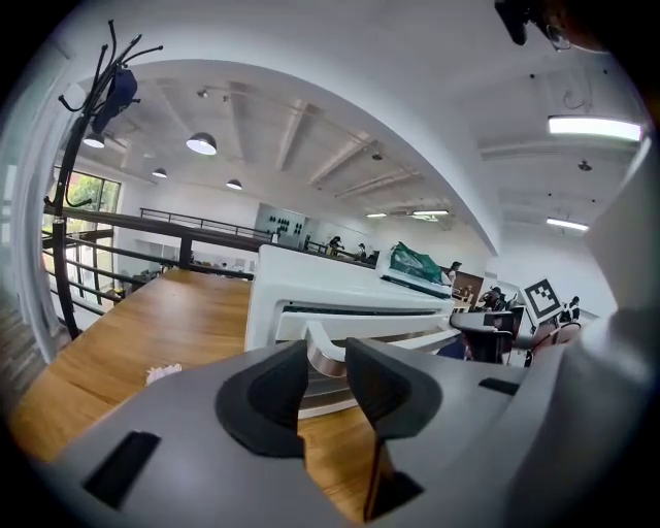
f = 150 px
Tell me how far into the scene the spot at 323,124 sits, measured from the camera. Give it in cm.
268.2 cm
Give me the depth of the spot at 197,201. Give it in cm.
422.0 cm
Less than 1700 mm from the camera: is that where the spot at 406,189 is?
no
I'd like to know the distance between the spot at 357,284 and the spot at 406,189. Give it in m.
4.825 m
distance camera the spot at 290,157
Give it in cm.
416.6 cm
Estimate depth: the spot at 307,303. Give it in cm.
14.8 cm
